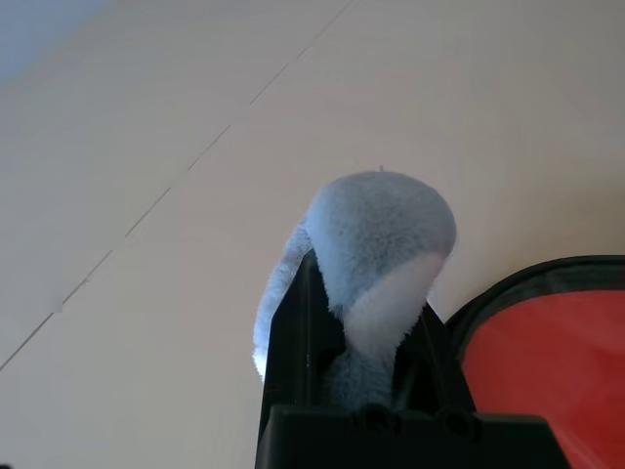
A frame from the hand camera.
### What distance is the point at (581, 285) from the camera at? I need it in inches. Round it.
7 in.

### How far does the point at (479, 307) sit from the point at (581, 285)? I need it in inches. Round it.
2 in.

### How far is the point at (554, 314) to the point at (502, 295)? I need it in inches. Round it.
1 in.

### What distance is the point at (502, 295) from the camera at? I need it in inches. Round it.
8 in.

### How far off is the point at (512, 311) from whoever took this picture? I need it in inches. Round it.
8 in.

